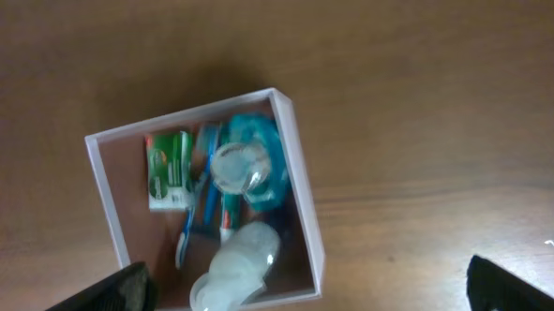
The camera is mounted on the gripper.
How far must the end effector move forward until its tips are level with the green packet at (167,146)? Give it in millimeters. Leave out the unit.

247

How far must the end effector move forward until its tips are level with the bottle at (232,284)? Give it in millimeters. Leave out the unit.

113

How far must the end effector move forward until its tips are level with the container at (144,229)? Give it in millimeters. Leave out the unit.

223

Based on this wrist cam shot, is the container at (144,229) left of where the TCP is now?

yes

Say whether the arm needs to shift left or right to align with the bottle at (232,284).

left

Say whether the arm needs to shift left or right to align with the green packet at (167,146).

left

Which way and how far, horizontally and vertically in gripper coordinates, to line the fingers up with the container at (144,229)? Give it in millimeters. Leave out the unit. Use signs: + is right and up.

(-182, -145)

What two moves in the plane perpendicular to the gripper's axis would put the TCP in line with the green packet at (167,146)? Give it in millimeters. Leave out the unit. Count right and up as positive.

(-148, -49)

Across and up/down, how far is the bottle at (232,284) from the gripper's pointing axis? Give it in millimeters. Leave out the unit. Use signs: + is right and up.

(-54, -118)

